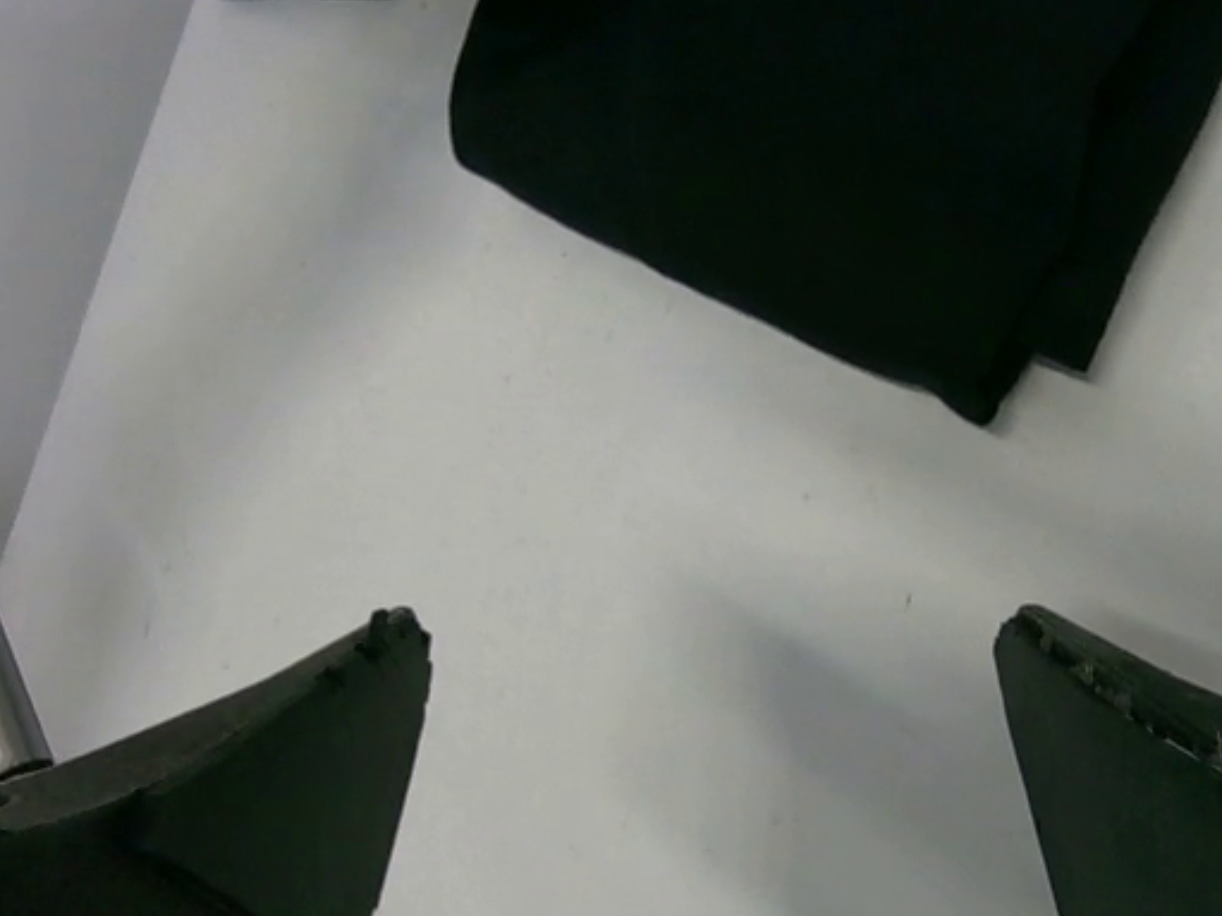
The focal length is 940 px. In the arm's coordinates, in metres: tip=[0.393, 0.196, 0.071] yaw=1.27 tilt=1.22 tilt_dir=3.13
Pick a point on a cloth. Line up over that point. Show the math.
Cloth: at (895, 130)
Spot straight below the gripper: (940, 663)
Error right in the picture ≈ 0.009 m, ignoring height (the point only appears left of the landing spot because of the viewpoint)
Error up in the picture ≈ 0.121 m
Picture right, in the arm's axes = (cos(yaw), sin(yaw)) = (cos(1.27), sin(1.27)) = (0.296, 0.955)
Picture up, in the arm's axes = (-sin(yaw), cos(yaw)) = (-0.955, 0.296)
Move = error right × picture right + error up × picture up = 0.009 × (0.296, 0.955) + 0.121 × (-0.955, 0.296) = (-0.113, 0.044) m
Target = tip + move = (0.393, 0.196) + (-0.113, 0.044) = (0.280, 0.240) m
Length of the move = √((-0.113)² + 0.044²) = 0.121 m
Already lined up (within 0.02 m)? 0.121 ≥ 0.02, so no
